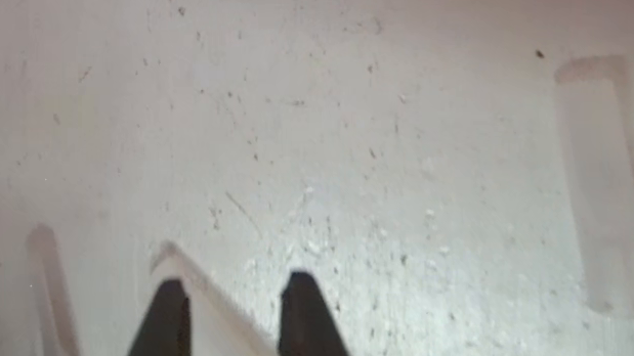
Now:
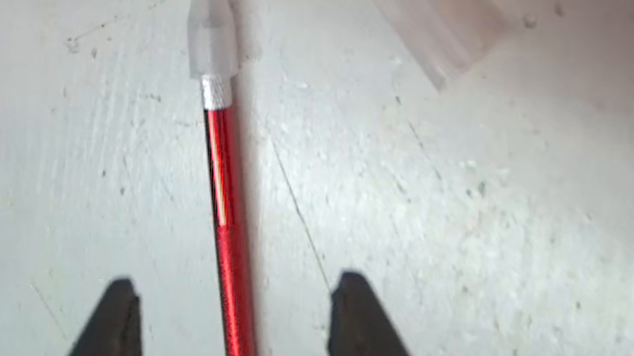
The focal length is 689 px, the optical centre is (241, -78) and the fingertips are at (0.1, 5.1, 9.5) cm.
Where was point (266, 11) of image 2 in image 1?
[98, 348]
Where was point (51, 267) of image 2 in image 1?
out of view
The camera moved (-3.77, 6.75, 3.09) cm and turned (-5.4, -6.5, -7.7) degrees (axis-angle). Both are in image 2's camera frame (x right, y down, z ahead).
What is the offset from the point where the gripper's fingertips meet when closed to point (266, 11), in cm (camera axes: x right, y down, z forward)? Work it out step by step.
In image 1: (98, 348)
Lens distortion: small, but non-square pixels can throw off triangulation
Depth ≈ 17.9 cm
Right of the camera = (x − centre x) × depth ÷ focal length = (266 − 241) × 17.9 ÷ 689 = 0.6 cm
Down from the camera = (y − centre y) × depth ÷ focal length = (11 − (-78)) × 17.9 ÷ 689 = 2.3 cm
Offset = (right, down, depth) − fingertips = (0.6, 2.3, 17.9) − (0.1, 5.1, 9.5) = (0.5, -2.8, 8.4) cm
If I closed now, would that point be between the fingertips? no
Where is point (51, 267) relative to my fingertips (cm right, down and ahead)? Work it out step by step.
In image 1: out of view, so can't triangulate
Depth ≈ 22.3 cm
Right of the camera ≈ -6.1 cm
Down from the camera ≈ 10.4 cm
Offset = (right, down, depth) − fingertips = (-6.1, 10.4, 22.3) − (0.1, 5.1, 9.5) = (-6.2, 5.3, 12.8) cm
If I closed now, would that point be between the fingertips? no
